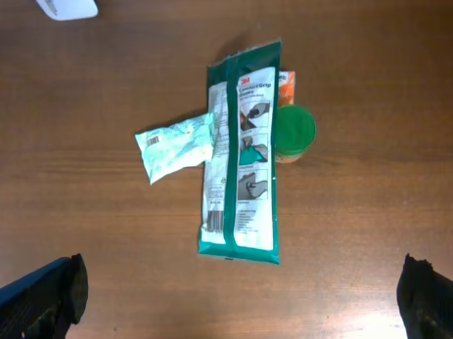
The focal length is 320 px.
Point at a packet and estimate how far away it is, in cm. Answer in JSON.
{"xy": [239, 226], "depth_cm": 42.5}
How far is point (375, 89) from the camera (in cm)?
52.0
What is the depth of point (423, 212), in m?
0.48
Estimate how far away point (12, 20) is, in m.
0.57
